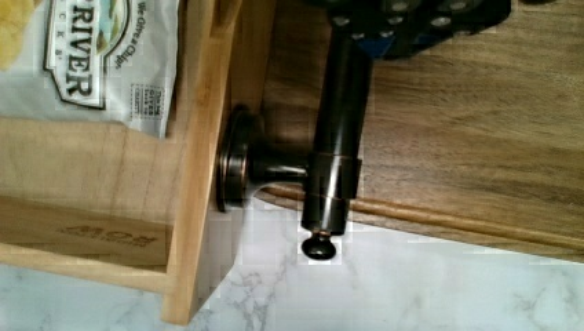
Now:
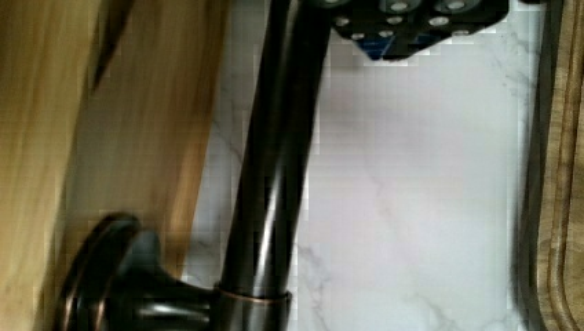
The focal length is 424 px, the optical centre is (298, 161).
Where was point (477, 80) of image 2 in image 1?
out of view
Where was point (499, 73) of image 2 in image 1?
out of view
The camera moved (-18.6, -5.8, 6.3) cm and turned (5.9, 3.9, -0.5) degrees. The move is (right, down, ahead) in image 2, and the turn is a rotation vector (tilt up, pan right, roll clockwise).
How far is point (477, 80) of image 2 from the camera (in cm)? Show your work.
Same point in image 1: out of view, so can't triangulate
Estimated depth ≈ 22.6 cm
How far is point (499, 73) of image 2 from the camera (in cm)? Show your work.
Same point in image 1: out of view, so can't triangulate
Estimated depth ≈ 22.6 cm
